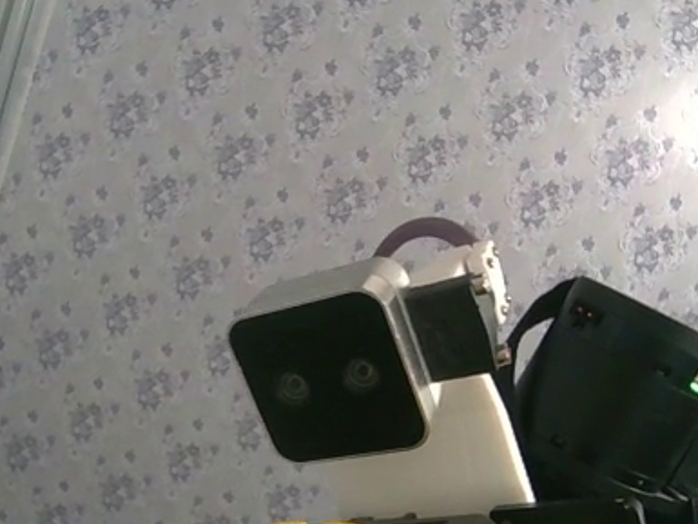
| camera depth of the point at 571,271 | 0.70 m |
| the point at 289,60 distance from lens | 0.69 m |
| the point at 535,140 depth value | 0.69 m |
| estimated depth of the point at 194,22 | 0.68 m |
| the point at 113,75 distance from viewpoint | 0.69 m |
